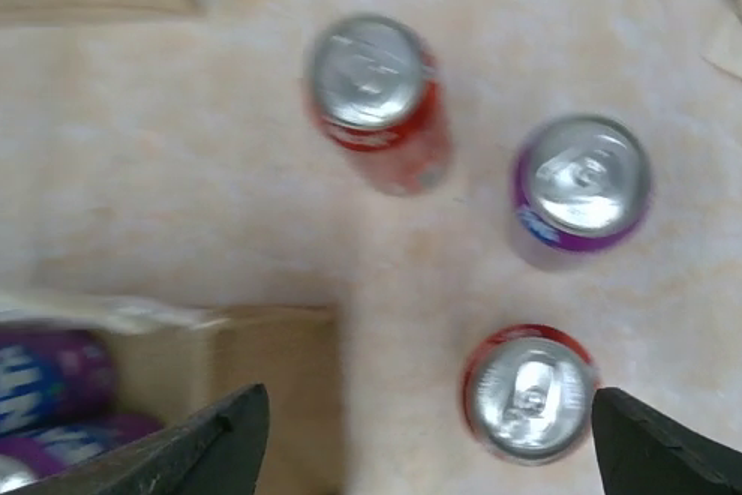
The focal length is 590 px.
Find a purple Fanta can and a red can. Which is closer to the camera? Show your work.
Purple Fanta can: at (45, 377), depth ≈ 32.2 cm
Red can: at (375, 89), depth ≈ 26.5 cm
Comparison: 26.5 < 32.2
Closer to the camera: red can
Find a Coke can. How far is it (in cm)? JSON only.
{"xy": [528, 384], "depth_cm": 25.5}
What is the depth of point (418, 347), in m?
0.38
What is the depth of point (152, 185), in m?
0.39
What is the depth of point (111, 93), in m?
0.40
